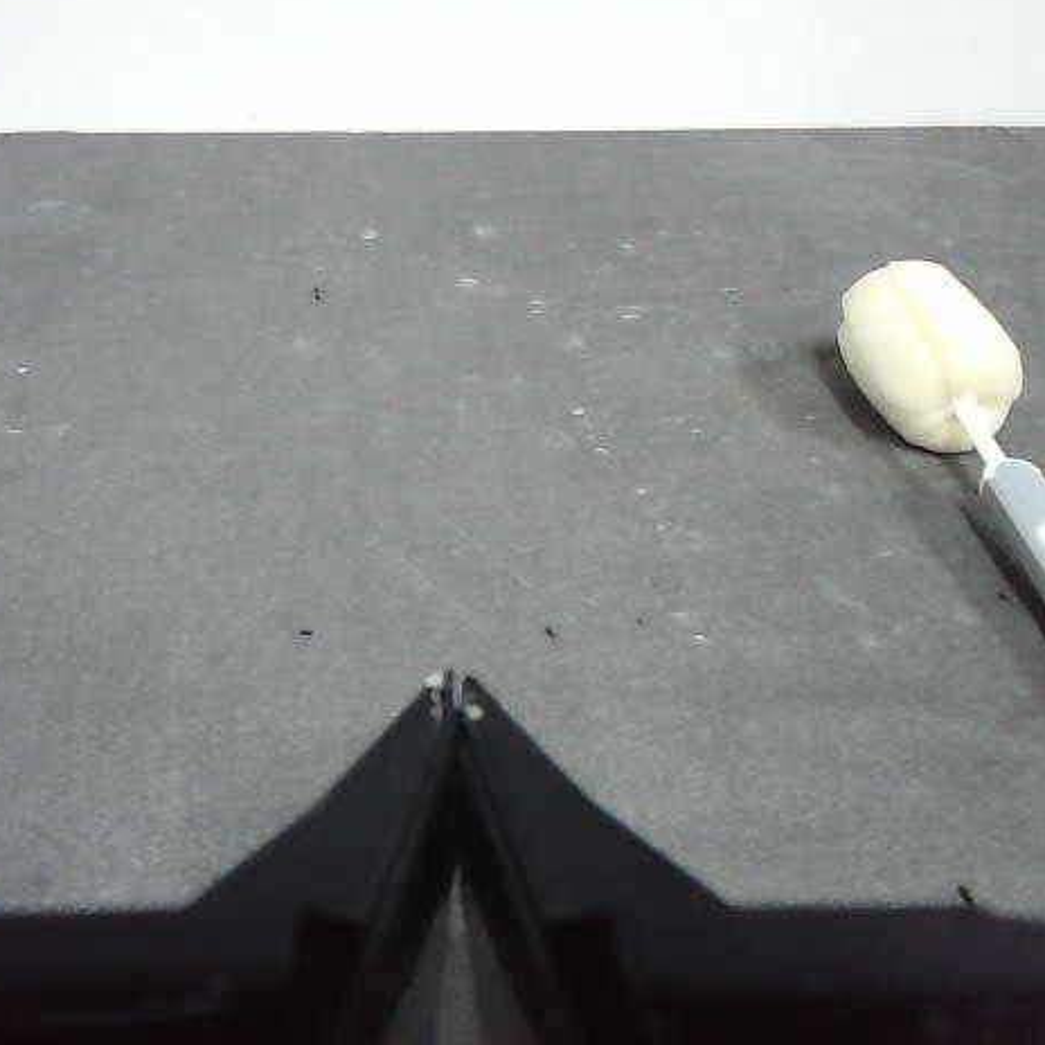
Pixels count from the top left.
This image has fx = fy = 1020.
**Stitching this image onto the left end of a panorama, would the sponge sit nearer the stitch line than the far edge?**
yes

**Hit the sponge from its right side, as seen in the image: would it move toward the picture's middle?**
yes

